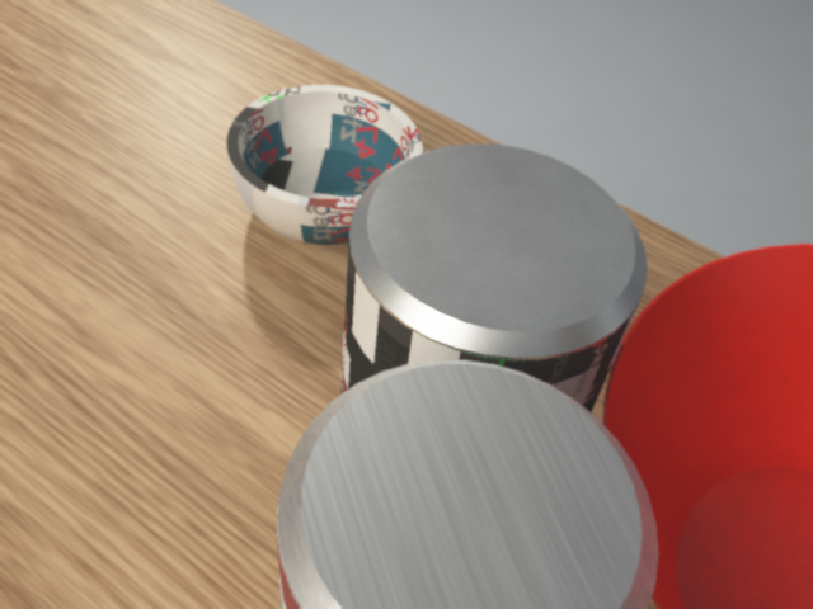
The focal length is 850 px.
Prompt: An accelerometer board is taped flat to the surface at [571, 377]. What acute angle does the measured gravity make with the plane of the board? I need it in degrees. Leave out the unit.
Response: 0

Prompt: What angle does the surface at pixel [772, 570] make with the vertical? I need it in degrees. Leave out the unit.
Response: 90

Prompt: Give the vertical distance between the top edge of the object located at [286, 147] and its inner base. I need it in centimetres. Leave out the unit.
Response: 2.6

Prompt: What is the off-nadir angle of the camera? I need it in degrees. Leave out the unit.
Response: 42

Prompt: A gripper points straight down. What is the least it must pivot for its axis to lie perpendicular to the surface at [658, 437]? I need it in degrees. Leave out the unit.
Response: 59

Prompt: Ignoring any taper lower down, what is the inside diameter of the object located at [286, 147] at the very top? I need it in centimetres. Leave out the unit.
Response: 7.0

